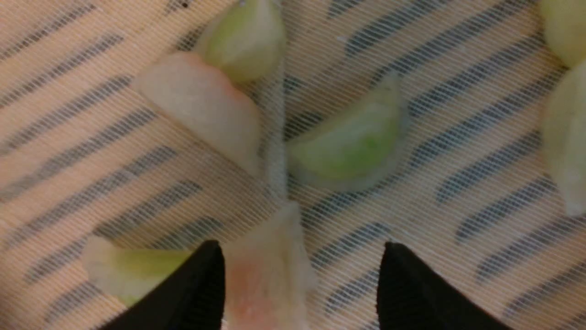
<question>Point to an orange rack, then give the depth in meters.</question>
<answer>Not visible</answer>
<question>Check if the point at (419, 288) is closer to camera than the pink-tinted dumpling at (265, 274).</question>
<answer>Yes</answer>
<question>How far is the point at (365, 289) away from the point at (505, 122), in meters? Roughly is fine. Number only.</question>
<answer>0.07</answer>
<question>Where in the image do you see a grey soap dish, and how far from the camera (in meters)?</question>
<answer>Not in this picture</answer>
